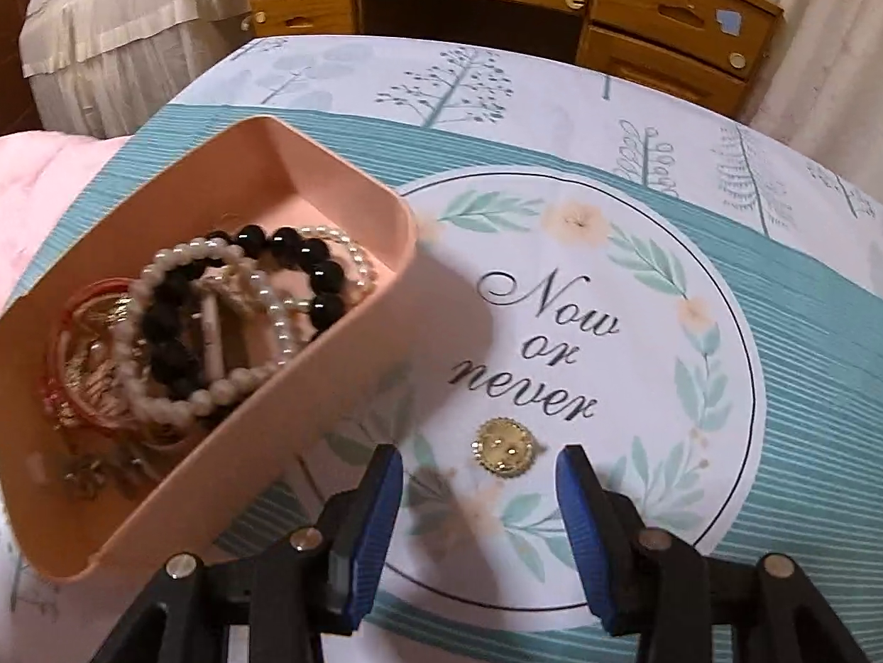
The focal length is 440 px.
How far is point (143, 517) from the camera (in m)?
0.08
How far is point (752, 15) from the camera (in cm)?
48.4
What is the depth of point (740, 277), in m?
0.19
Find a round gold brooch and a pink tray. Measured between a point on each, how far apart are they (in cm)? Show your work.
Round gold brooch: at (506, 448), depth ≈ 14.0 cm
Pink tray: at (307, 159), depth ≈ 16.0 cm
Offset in the image plane ≈ 13.7 cm
Depth offset = 16.0 − 14.0 = 2.0 cm
Straight-line distance = √(offset in the image plane² + depth offset²) = √(13.7² + 2.0²) = 13.8 cm
